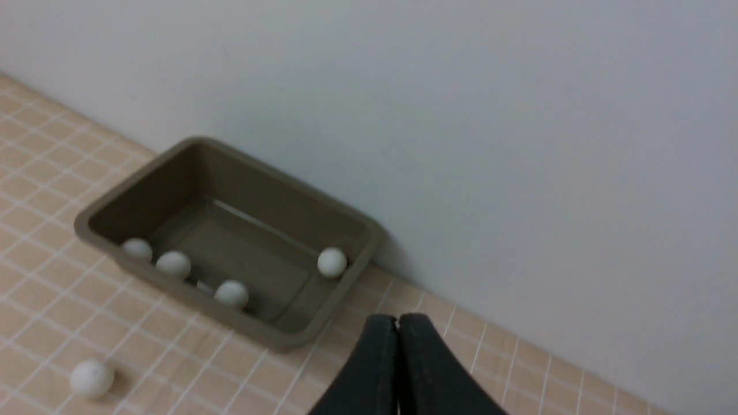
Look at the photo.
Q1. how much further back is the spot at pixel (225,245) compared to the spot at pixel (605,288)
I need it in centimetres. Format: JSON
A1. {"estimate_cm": 11.2}

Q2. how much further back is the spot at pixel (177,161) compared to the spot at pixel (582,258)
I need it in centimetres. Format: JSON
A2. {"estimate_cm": 9.7}

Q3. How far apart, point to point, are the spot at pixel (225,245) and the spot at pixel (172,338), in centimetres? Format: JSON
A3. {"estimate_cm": 15.0}

